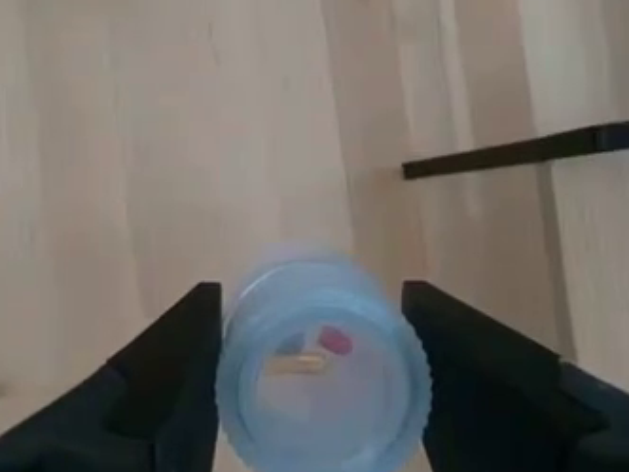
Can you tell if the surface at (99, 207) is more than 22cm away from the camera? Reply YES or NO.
YES
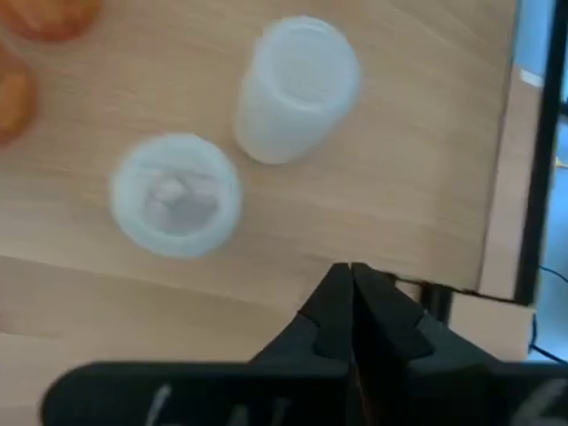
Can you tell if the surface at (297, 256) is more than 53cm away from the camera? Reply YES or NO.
NO
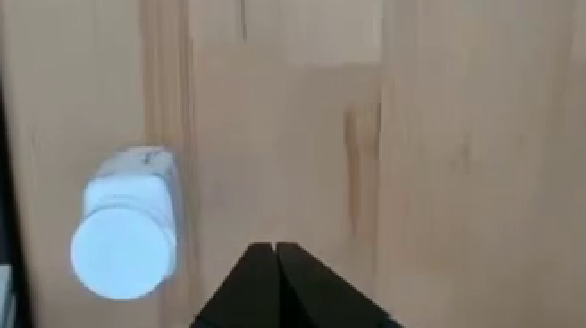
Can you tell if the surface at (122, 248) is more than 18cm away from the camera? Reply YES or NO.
YES
